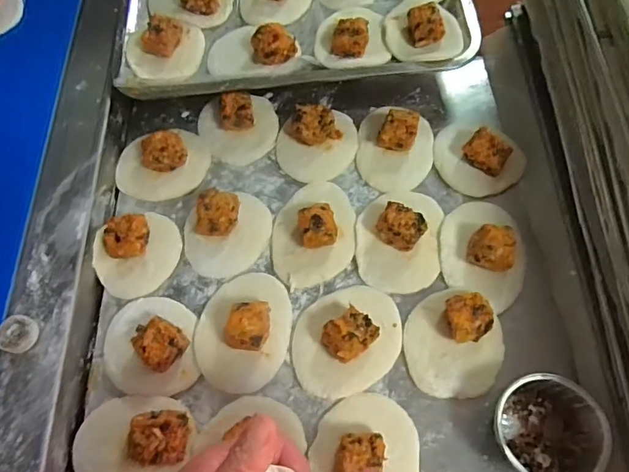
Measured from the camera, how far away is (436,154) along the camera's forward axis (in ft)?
1.638

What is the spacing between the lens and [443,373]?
40.5cm

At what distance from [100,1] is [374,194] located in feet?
1.350

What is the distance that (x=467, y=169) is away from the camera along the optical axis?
48.7 centimetres

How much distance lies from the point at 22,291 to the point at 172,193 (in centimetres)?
16.6

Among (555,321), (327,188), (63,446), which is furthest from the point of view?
(327,188)

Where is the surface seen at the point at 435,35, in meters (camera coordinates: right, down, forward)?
(0.127, -0.210, 0.499)

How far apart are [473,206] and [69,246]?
388mm

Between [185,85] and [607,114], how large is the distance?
405 millimetres

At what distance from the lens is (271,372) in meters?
0.416

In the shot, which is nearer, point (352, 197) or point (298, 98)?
point (352, 197)

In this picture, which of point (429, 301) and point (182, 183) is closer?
point (429, 301)

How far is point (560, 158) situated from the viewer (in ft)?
1.505

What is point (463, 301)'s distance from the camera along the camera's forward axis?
0.402 m

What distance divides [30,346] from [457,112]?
476 millimetres

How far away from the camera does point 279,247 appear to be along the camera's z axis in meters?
0.468

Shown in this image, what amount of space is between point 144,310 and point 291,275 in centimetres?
13.9

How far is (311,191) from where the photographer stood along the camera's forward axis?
0.492 meters

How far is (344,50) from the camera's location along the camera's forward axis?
50.4 cm

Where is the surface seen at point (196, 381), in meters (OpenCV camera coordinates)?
(-0.104, 0.128, 0.418)

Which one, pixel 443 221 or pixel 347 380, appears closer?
pixel 347 380

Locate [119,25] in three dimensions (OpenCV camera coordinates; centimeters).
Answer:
(-22.6, -24.4, 55.3)

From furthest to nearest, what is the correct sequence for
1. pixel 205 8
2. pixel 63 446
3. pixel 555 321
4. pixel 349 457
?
1. pixel 205 8
2. pixel 555 321
3. pixel 63 446
4. pixel 349 457
